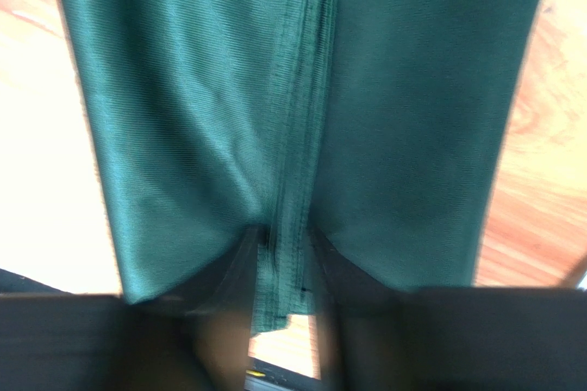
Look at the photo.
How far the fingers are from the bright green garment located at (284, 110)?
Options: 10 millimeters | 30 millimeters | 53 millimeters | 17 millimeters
53 millimeters
